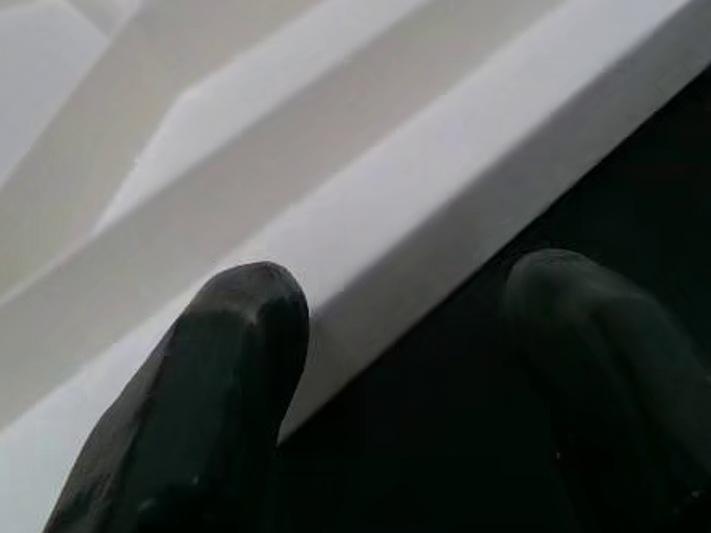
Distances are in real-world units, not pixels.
range point (396, 258) to point (156, 152) ... 61 mm
point (312, 218) depth value ... 130 mm
point (250, 245) / point (312, 218) distance ... 14 mm
Euclidean distance point (78, 480) to point (513, 161) ... 96 mm
point (636, 71) distance from lens ... 133 mm
point (396, 258) distance from viewpoint ... 119 mm
point (78, 480) vs point (513, 161) closest ... Point (78, 480)
depth of point (250, 245) ... 126 mm
